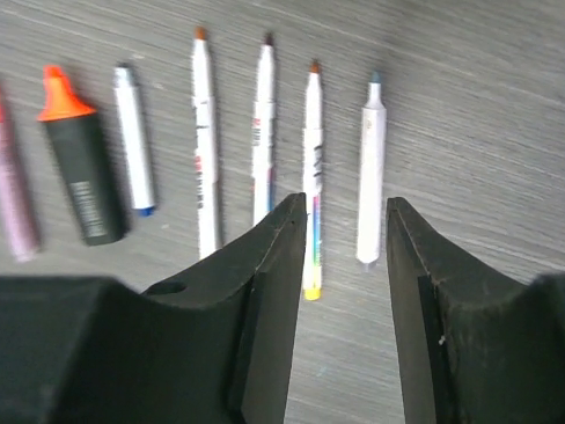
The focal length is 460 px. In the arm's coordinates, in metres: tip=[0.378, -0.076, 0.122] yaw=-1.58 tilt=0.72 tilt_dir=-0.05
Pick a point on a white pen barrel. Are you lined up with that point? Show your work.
White pen barrel: at (374, 117)
Going straight down, the gripper lands at: (341, 154)
Error right in the picture ≈ 0.018 m
Error up in the picture ≈ 0.021 m
Picture right, in the arm's axes = (cos(yaw), sin(yaw)) = (cos(-1.58), sin(-1.58)) = (-0.009, -1.000)
Picture up, in the arm's axes = (-sin(yaw), cos(yaw)) = (1.000, -0.009)
Move = error right * picture right + error up * picture up = 0.018 * (-0.009, -1.000) + 0.021 * (1.000, -0.009) = (0.021, -0.018) m
New position = tip + move = (0.378, -0.076) + (0.021, -0.018) = (0.399, -0.094) m
Distance to move = sqrt(0.021^2 + (-0.018)^2) = 0.028 m
Lined up (within 0.02 m)? 0.028 >= 0.02, so no
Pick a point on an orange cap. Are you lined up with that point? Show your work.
Orange cap: at (63, 104)
Going straight down, the gripper lands at: (341, 154)
Error right in the picture ≈ -0.143 m
Error up in the picture ≈ 0.029 m
Picture right, in the arm's axes = (cos(yaw), sin(yaw)) = (cos(-1.58), sin(-1.58)) = (-0.009, -1.000)
Picture up, in the arm's axes = (-sin(yaw), cos(yaw)) = (1.000, -0.009)
Move = error right * picture right + error up * picture up = -0.143 * (-0.009, -1.000) + 0.029 * (1.000, -0.009) = (0.030, 0.143) m
New position = tip + move = (0.378, -0.076) + (0.030, 0.143) = (0.408, 0.067) m
Distance to move = sqrt(0.030^2 + 0.143^2) = 0.146 m
Lined up (within 0.02 m)? 0.146 >= 0.02, so no
